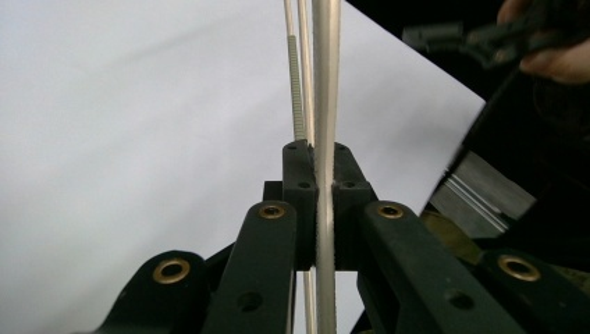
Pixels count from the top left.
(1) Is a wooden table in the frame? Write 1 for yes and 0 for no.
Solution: 0
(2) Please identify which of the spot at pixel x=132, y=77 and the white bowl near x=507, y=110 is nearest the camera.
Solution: Not found.
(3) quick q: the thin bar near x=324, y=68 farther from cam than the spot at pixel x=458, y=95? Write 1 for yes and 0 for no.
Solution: 0
